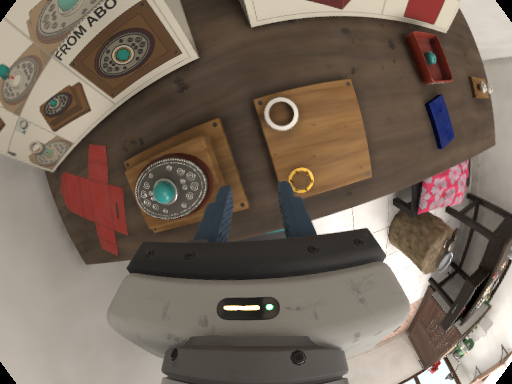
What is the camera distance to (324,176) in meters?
0.222

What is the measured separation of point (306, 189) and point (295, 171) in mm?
25

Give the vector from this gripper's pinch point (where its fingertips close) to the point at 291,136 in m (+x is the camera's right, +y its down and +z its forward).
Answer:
(0.043, -0.067, 0.045)

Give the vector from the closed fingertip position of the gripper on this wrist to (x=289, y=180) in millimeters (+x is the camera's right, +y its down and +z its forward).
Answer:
(42, -15, 59)

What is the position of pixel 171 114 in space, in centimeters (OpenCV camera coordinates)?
(-11.3, -10.4, 21.5)

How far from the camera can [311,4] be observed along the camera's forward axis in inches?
5.56

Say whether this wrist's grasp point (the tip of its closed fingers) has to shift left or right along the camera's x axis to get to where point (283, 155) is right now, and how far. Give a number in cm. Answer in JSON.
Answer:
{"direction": "right", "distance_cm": 3.3}

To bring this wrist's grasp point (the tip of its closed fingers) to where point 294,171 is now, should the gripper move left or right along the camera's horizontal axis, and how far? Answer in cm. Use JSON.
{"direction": "right", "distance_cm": 4.7}

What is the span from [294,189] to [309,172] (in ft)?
0.092

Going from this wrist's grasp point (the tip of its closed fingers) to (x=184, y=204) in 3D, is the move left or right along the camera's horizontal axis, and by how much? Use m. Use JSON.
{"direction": "left", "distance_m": 0.082}

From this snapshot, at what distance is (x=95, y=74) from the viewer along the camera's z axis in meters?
0.136

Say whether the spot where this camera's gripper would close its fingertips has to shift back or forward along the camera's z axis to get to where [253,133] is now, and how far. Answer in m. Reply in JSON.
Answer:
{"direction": "forward", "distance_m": 0.057}

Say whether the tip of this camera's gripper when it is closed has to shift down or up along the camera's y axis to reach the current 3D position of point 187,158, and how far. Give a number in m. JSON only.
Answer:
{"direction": "up", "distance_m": 0.038}

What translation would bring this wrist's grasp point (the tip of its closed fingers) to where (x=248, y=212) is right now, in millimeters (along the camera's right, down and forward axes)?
(-10, 27, 89)

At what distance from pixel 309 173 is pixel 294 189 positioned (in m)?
0.027

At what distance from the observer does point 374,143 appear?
217 millimetres

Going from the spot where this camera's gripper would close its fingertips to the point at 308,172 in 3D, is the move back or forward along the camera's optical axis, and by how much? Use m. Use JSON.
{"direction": "forward", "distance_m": 0.049}

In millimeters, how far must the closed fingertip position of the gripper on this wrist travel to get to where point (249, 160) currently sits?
79

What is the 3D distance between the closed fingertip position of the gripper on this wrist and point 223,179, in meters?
0.073

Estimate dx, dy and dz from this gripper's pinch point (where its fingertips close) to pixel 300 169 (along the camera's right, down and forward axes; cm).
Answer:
(5.5, -2.8, 5.5)
